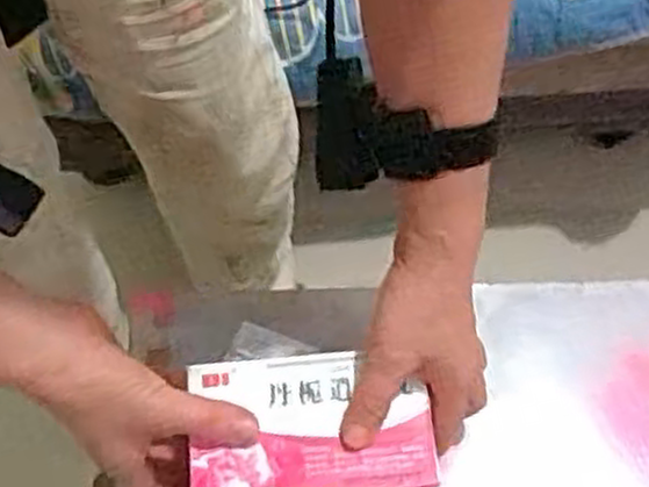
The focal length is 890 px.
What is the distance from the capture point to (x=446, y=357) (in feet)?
1.56

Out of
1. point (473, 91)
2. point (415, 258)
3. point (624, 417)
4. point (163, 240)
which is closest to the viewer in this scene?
point (473, 91)

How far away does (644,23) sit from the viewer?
0.84 m

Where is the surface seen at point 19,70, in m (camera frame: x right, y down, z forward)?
(-0.223, -0.126, 0.668)

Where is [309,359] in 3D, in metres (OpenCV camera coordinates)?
(-0.008, 0.066, 0.510)

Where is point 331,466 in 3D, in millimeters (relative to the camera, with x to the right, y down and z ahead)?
(4, 124, 495)

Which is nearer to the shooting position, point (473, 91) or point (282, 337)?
point (473, 91)

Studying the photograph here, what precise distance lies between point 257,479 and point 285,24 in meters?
0.48

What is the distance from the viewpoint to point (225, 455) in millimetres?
493

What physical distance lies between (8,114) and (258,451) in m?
0.33

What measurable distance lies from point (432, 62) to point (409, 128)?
1.64 inches

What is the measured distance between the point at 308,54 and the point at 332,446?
461mm

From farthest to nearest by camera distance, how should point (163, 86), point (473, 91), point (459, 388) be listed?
point (163, 86), point (459, 388), point (473, 91)

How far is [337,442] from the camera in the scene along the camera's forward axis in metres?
0.50

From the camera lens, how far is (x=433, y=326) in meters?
0.47

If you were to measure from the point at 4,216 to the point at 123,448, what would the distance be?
0.14 metres

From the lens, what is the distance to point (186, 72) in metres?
0.65

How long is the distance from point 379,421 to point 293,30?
1.526 ft

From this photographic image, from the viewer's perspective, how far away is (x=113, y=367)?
0.46 m

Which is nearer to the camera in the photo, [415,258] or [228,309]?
[415,258]

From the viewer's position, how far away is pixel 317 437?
501 millimetres

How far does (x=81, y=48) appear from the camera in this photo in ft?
2.20

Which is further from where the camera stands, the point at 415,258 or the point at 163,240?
the point at 163,240
